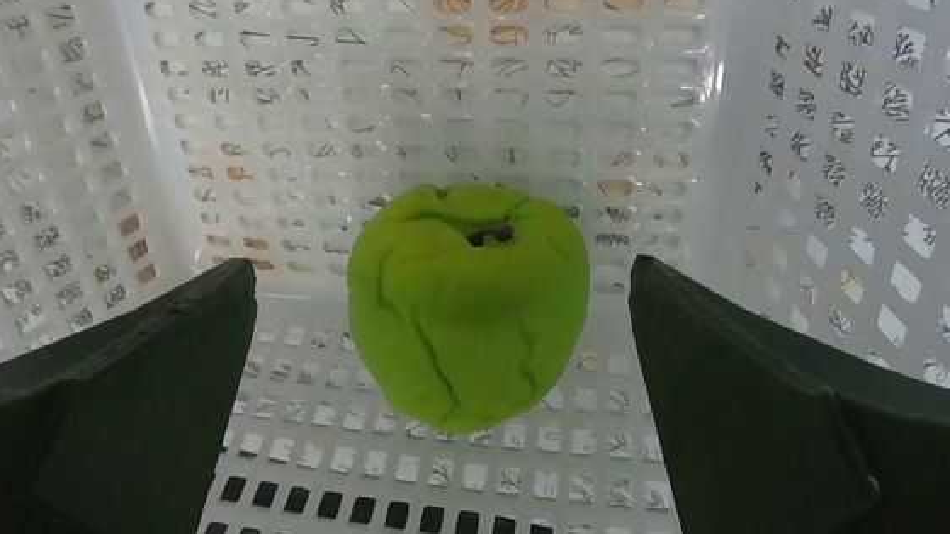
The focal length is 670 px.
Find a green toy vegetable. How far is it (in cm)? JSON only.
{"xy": [468, 274], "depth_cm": 16.2}
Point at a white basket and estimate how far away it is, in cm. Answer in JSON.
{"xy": [218, 11], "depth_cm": 20.6}
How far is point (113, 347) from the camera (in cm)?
9.3
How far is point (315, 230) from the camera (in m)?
0.238
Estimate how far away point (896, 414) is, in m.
0.065
